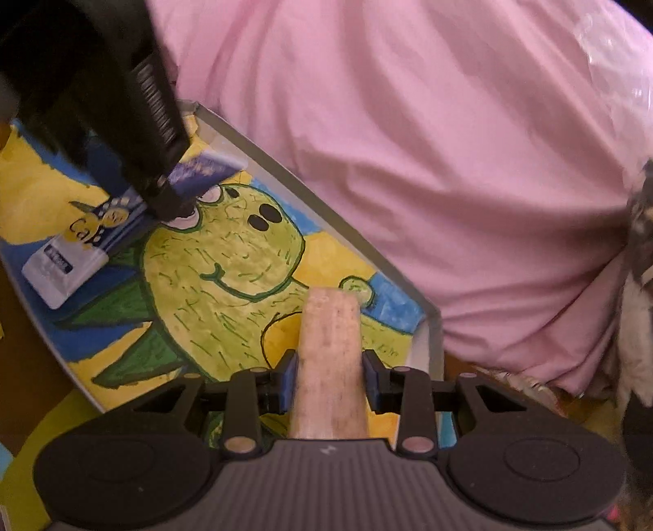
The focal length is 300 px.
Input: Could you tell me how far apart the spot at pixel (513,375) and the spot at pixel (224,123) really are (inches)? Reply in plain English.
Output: About 16.4 in.
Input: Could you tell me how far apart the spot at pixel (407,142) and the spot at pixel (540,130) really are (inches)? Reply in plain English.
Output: About 7.2 in.
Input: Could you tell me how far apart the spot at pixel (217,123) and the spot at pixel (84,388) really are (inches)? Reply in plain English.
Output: About 11.1 in.
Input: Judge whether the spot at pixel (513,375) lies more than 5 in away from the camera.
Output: yes
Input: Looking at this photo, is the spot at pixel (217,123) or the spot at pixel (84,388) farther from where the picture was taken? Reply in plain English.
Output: The spot at pixel (217,123), it's more distant.
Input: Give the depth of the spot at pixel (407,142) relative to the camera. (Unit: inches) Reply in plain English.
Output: Roughly 10.5 in from the viewpoint.
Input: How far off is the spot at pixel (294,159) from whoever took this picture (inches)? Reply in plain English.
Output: Roughly 11.1 in.
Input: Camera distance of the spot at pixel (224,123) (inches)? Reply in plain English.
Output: Roughly 10.8 in from the viewpoint.
